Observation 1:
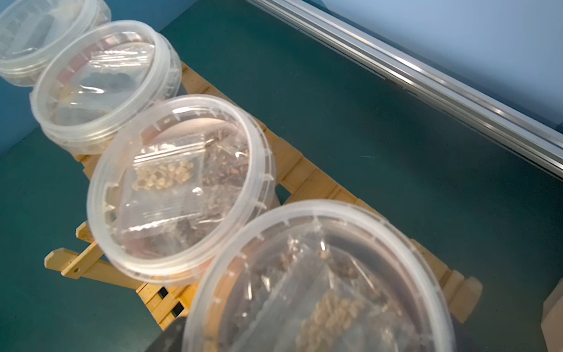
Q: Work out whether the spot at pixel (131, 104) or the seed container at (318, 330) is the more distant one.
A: spot at pixel (131, 104)
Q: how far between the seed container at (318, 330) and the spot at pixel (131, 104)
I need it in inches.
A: 4.4
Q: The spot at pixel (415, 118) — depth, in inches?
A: 19.2
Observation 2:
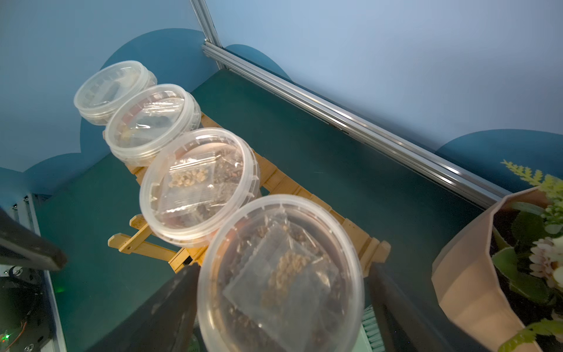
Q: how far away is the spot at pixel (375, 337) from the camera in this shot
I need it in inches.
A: 12.6
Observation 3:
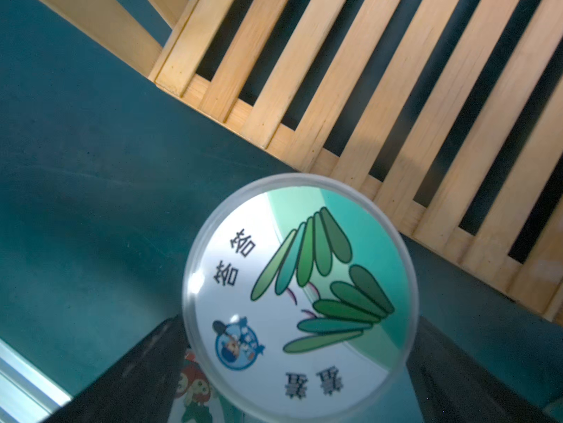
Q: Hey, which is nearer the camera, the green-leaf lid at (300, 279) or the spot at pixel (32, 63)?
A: green-leaf lid at (300, 279)
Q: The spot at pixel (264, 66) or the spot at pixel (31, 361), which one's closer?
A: spot at pixel (264, 66)
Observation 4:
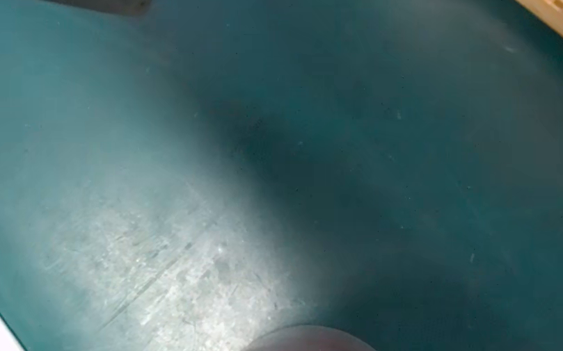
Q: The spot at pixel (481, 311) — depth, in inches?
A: 6.6
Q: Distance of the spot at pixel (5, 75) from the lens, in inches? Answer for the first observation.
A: 7.0
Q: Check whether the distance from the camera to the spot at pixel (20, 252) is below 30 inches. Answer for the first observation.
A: yes
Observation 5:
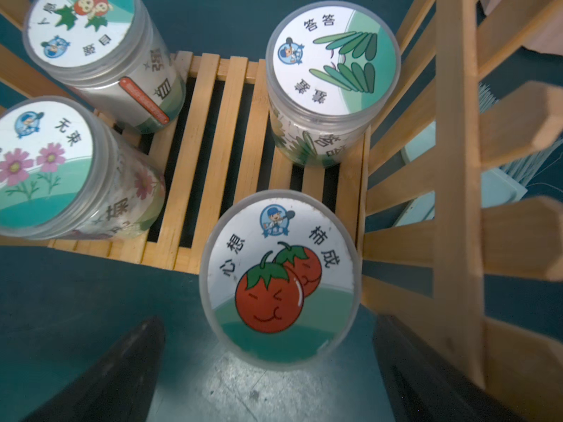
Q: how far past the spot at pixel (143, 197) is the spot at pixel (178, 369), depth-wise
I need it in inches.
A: 1.3
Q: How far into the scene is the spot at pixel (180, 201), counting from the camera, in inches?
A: 8.7
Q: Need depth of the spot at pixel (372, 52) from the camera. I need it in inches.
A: 6.1
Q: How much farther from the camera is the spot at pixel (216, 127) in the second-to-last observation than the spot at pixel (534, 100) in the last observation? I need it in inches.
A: 4.7
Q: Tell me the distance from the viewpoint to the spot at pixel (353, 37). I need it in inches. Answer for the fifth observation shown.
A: 6.1
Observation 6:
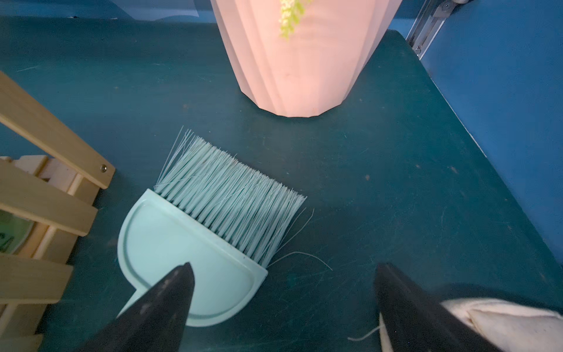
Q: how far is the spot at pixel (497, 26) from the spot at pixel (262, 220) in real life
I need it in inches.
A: 15.6
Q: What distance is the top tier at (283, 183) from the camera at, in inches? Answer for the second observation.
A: 7.2
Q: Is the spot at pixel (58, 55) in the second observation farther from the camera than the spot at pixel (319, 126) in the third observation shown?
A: yes
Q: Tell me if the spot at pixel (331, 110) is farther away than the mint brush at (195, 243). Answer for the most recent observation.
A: yes
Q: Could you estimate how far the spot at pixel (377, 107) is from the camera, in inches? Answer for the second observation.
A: 17.0
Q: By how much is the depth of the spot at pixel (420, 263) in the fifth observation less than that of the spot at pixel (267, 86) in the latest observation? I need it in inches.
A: 3.0
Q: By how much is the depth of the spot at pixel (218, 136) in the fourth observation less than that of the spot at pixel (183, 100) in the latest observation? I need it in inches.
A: 1.9
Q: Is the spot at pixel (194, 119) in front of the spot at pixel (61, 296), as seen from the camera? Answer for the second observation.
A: yes
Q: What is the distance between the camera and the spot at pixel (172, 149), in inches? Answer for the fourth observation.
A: 7.8
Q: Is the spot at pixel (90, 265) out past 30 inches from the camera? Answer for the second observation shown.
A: no
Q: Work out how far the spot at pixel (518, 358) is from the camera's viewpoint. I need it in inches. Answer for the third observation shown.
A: 6.2
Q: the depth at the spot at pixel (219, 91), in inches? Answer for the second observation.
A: 28.7
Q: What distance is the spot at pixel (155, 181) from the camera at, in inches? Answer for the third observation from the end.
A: 7.8
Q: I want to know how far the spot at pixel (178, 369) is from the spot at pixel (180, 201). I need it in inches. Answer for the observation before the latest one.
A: 5.6
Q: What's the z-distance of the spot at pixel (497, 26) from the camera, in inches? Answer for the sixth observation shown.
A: 10.6
